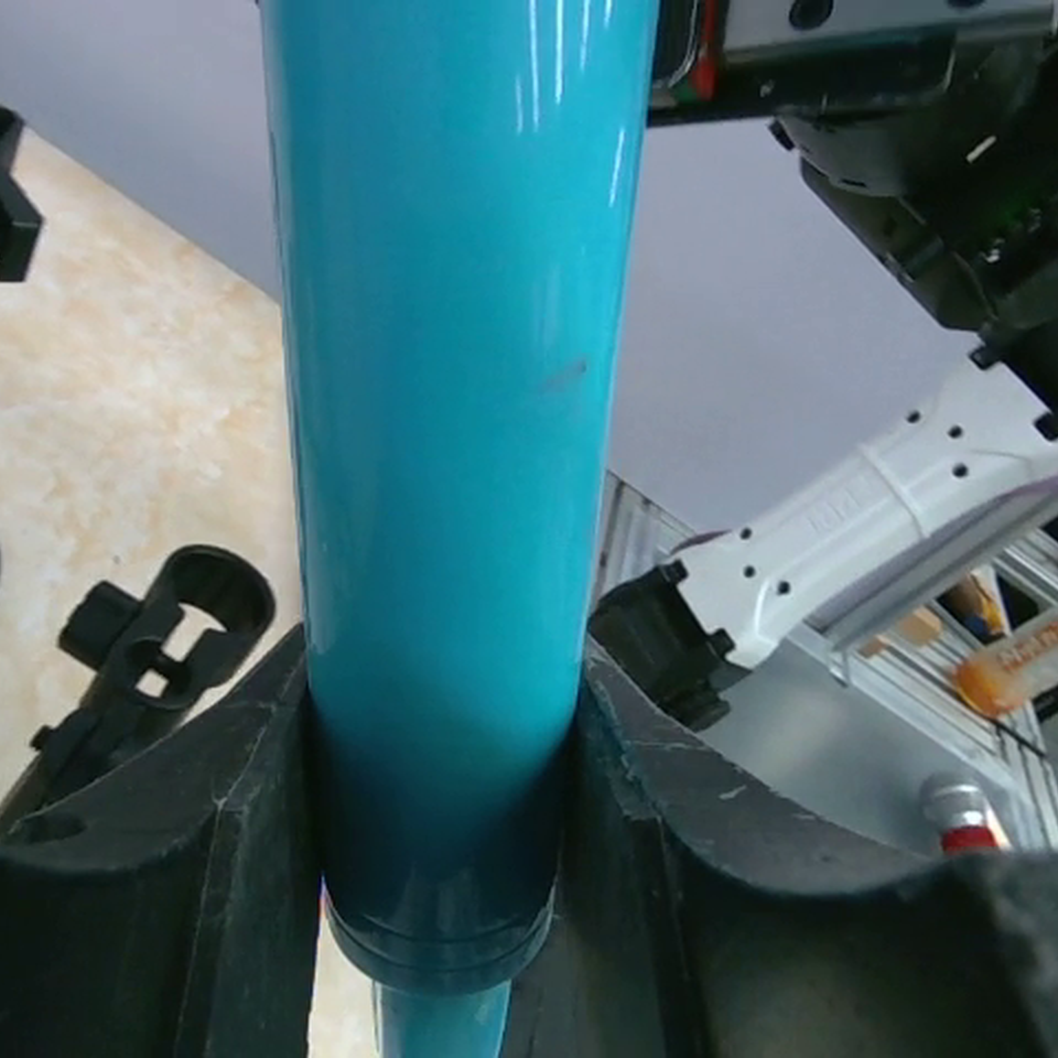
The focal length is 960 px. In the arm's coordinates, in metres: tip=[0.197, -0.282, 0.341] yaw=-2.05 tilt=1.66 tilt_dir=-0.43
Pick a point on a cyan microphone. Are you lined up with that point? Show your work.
Cyan microphone: pixel (459, 441)
Where the gripper would land if lowered straight down: below the picture
Error right in the picture ≈ -0.028 m
Error up in the picture ≈ -0.027 m (measured in the arm's xy plane; from this camera angle, the point appears above the landing spot)
Picture right, in the arm's axes = (cos(yaw), sin(yaw)) = (cos(-2.05), sin(-2.05)) = (-0.461, -0.887)
Picture up, in the arm's axes = (-sin(yaw), cos(yaw)) = (0.887, -0.461)
Move = error right × picture right + error up × picture up = -0.028 × (-0.461, -0.887) + (-0.027) × (0.887, -0.461) = (-0.011, 0.037) m
Target = tip + move = (0.197, -0.282) + (-0.011, 0.037) = (0.186, -0.245) m
Length of the move = √((-0.011)² + 0.037²) = 0.039 m
Lined up (within 0.02 m)? 0.039 ≥ 0.02, so no
